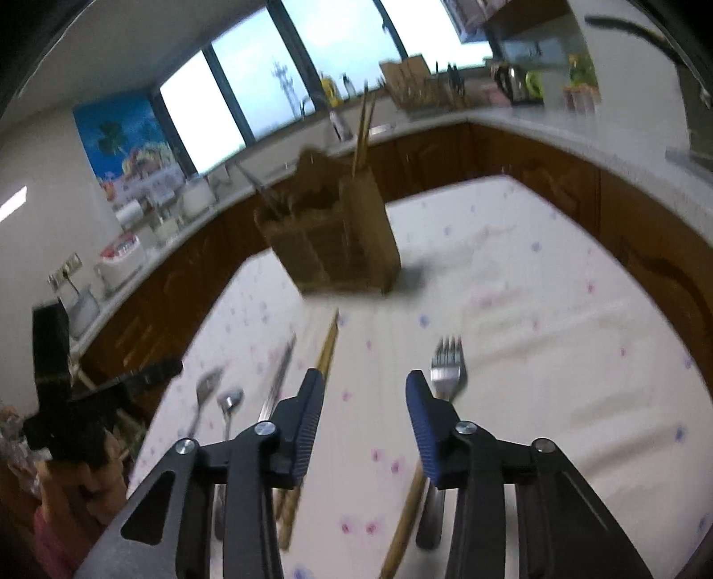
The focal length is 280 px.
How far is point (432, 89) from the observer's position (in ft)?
3.75

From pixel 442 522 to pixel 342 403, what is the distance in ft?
0.43

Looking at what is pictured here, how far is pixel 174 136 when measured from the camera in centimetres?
163.3

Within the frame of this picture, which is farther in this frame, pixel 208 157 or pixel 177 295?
pixel 208 157

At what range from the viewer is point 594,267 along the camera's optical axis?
21.9 cm

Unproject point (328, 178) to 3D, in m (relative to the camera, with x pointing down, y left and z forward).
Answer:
(-0.156, 0.041, 0.311)

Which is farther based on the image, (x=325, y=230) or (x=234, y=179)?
(x=234, y=179)

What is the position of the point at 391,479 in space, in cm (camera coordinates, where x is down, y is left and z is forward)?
(12.0, -2.0, 16.2)

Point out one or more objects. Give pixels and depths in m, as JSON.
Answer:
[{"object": "fork", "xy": [448, 370], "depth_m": 0.211}]

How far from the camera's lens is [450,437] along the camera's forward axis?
0.07 m

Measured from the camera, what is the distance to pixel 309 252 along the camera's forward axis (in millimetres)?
325

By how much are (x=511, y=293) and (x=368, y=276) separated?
158 mm

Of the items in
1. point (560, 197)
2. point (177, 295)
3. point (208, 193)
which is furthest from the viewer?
point (208, 193)

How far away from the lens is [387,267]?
317 mm

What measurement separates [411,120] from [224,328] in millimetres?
1472

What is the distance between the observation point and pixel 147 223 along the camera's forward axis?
52.16 inches

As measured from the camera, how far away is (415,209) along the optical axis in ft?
1.56

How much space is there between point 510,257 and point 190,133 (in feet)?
8.49
